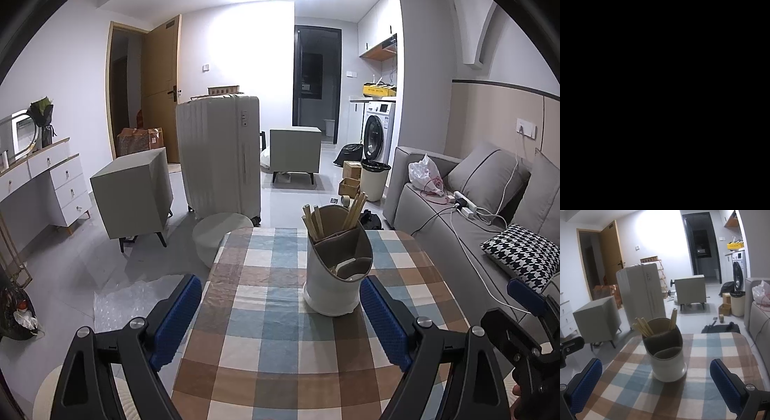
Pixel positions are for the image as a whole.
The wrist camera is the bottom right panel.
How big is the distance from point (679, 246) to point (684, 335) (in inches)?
101.69

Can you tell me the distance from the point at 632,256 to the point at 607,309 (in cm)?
220.8

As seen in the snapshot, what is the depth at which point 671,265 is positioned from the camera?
280.2 centimetres

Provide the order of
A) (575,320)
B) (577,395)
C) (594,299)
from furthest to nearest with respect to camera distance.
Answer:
(594,299) > (575,320) > (577,395)

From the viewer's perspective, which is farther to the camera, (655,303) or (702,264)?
(702,264)

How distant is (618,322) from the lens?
145.7 cm

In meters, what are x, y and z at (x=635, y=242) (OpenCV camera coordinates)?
(-0.674, -1.751, 2.728)

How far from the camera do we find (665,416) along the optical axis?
254 mm

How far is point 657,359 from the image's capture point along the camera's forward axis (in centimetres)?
32.8

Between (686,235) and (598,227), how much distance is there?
7.656 feet

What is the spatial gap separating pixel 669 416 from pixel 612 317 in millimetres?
1178

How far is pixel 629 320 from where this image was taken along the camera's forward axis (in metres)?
1.437

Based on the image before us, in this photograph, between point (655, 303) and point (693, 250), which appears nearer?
point (655, 303)

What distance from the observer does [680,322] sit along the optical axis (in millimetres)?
1593

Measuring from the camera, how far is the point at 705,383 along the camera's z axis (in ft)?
1.119

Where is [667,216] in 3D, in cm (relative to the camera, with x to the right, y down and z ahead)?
(8.9, -226.7, 236.9)

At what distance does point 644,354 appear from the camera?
0.526 m

